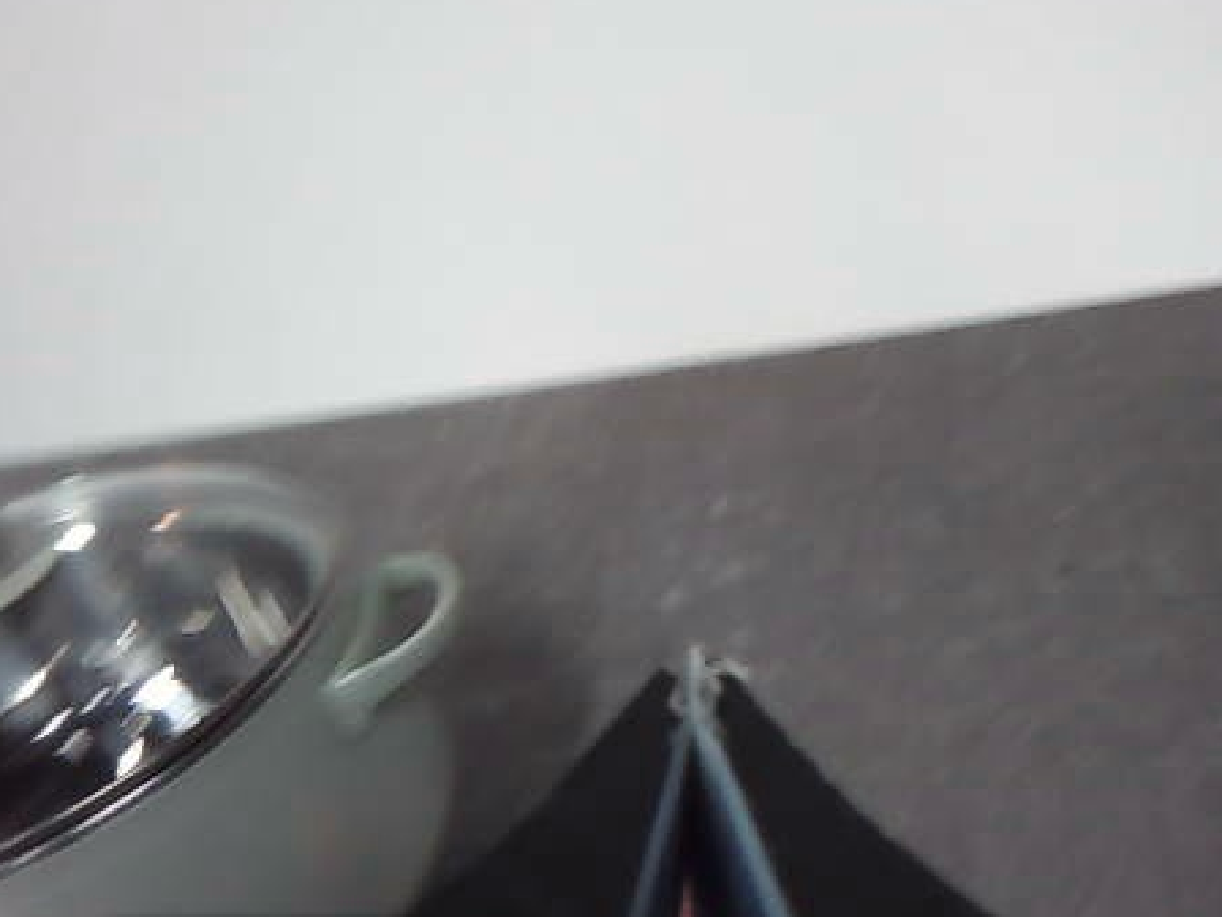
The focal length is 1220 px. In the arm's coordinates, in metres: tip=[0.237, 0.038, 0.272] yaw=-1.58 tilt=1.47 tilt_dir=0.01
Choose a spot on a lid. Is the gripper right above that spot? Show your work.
Lid: pixel (25, 654)
Spot straight below the gripper: below the image
Offset right in the image ≈ -0.292 m
Offset up in the image ≈ 0.283 m
Image right, in the arm's axes = (cos(yaw), sin(yaw)) = (cos(-1.58), sin(-1.58)) = (-0.009, -1.000)
Image up, in the arm's axes = (-sin(yaw), cos(yaw)) = (1.000, -0.009)
Move = offset right × image right + offset up × image up = -0.292 × (-0.009, -1.000) + 0.283 × (1.000, -0.009) = (0.286, 0.289) m
New position = tip + move = (0.237, 0.038) + (0.286, 0.289) = (0.523, 0.327) m
Distance to move = √(0.286² + 0.289²) = 0.407 m
Lined up (within 0.02 m)? 0.407 ≥ 0.02, so no
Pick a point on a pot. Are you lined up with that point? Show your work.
Pot: pixel (112, 700)
Spot straight below the gripper: below the image
Offset right in the image ≈ -0.272 m
Offset up in the image ≈ 0.290 m
Image right, in the arm's axes = (cos(yaw), sin(yaw)) = (cos(-1.58), sin(-1.58)) = (-0.009, -1.000)
Image up, in the arm's axes = (-sin(yaw), cos(yaw)) = (1.000, -0.009)
Move = offset right × image right + offset up × image up = -0.272 × (-0.009, -1.000) + 0.290 × (1.000, -0.009) = (0.292, 0.269) m
New position = tip + move = (0.237, 0.038) + (0.292, 0.269) = (0.529, 0.307) m
Distance to move = √(0.292² + 0.269²) = 0.397 m
Lined up (within 0.02 m)? 0.397 ≥ 0.02, so no
